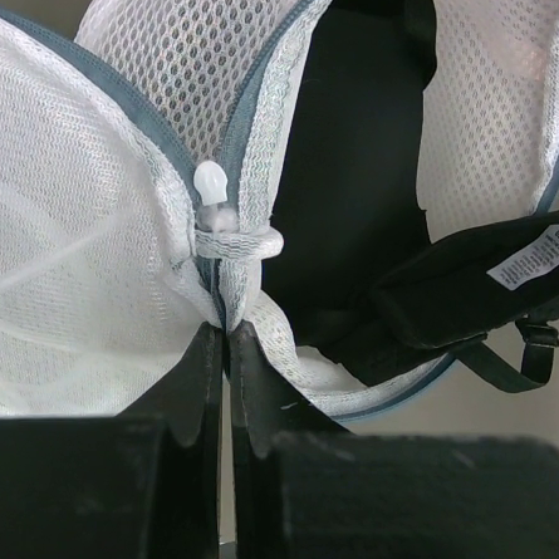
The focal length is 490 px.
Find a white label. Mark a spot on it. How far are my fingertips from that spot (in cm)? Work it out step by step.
Where the fingertips would meet: pixel (226, 334), depth ≈ 14.9 cm
White label: pixel (550, 250), depth ≈ 18.0 cm
Forward = object depth - fingertip depth = 18.0 - 14.9 = 3.1 cm
Right of the fingertips ≈ 12.0 cm
Down from the fingertips ≈ -2.7 cm
Total distance = √(forward² + right² + down²) = √(3.1² + 12.0² + (-2.7)²) = 12.7 cm
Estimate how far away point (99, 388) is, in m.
0.164
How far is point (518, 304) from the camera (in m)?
0.175
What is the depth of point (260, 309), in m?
0.144
